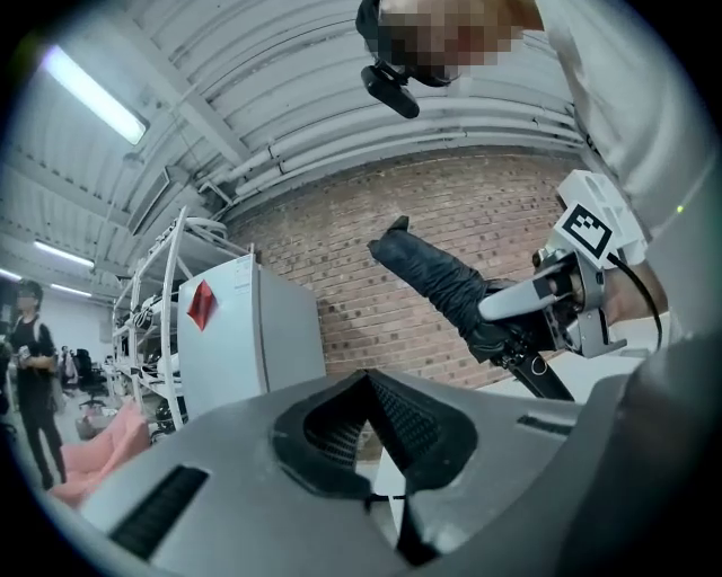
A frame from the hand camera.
From the camera's point of view, is point [283, 345] more than 30 cm away? Yep.
Find the umbrella. Give the pixel, then the depth in centimetres. [434, 277], 19.8 cm
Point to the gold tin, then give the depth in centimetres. Can't see any gold tin.
Is point [273, 313] less than 100 cm from the camera? Yep.
